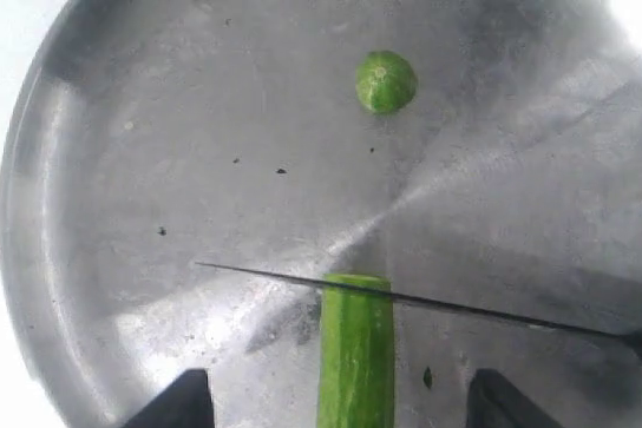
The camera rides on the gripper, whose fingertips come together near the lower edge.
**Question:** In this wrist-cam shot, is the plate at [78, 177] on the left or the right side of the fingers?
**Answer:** Should be left.

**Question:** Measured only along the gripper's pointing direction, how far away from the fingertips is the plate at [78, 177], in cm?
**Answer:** I'd say 9.8cm.

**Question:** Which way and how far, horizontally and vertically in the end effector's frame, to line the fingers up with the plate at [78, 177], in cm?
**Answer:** Move 9.0cm left and 2.7cm up.

